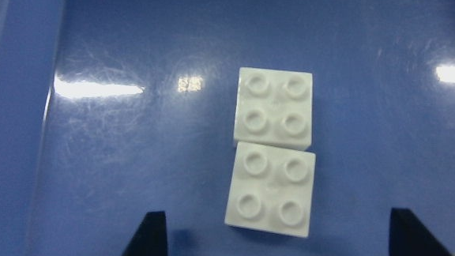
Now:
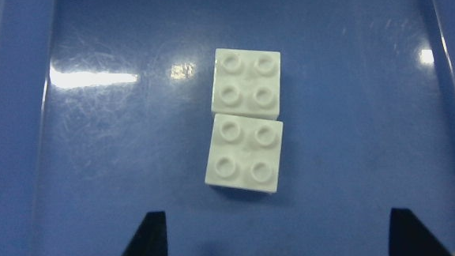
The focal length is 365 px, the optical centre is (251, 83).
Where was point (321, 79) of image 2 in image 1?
[354, 104]
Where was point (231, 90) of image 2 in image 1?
[257, 115]
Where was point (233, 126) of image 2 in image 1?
[258, 157]
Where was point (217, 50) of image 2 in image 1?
[242, 69]
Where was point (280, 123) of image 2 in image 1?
[312, 155]
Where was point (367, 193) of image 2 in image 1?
hidden
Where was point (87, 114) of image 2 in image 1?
[92, 136]
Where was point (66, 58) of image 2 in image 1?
[73, 72]
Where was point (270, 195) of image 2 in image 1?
[299, 239]
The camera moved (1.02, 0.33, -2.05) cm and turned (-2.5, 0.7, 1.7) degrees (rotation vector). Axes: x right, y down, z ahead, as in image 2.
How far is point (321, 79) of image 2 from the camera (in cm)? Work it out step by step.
Same point in image 1: (354, 104)
Lens distortion: small
Corrected for the turn = (354, 104) rotated by (2.5, -0.7, -1.7) degrees = (349, 85)
Parallax in x = 349 - 321 = 28 px
Pixels from centre = 349 - 251 = 98 px
Depth = (focal length * move right - pixels from centre * move ahead) / parallax = (365 * 1.02 - 98 * (-2.05)) / 28 = (372.3 - (-200.9)) / 28 = 573.2 / 28 = 20.5 cm
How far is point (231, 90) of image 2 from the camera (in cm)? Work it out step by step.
Same point in image 1: (257, 115)
Lens distortion: small
Corrected for the turn = (257, 115) rotated by (2.5, -0.7, -1.7) degrees = (253, 99)
Parallax in x = 253 - 231 = 22 px
Pixels from centre = 253 - 251 = 2 px
Depth = (focal length * move right - pixels from centre * move ahead) / parallax = (365 * 1.02 - 2 * (-2.05)) / 22 = (372.3 - (-4.1)) / 22 = 376.4 / 22 = 17.1 cm
